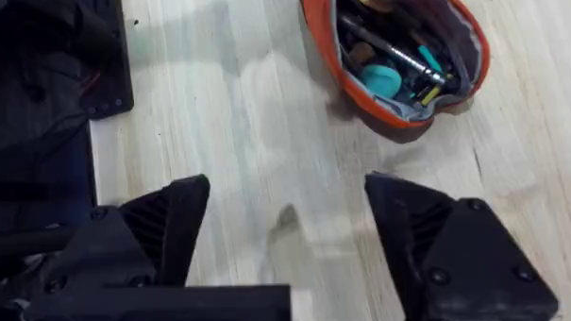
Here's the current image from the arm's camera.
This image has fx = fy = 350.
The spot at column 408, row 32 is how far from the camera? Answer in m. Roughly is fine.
Close to 0.35 meters.
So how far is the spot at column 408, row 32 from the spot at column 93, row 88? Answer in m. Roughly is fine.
Close to 0.39 meters.
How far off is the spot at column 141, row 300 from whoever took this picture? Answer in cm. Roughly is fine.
About 10 centimeters.
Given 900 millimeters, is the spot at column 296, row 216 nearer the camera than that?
Yes
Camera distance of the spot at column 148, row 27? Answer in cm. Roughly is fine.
Depth: 46 centimeters.
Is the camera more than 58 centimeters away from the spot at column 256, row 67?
No
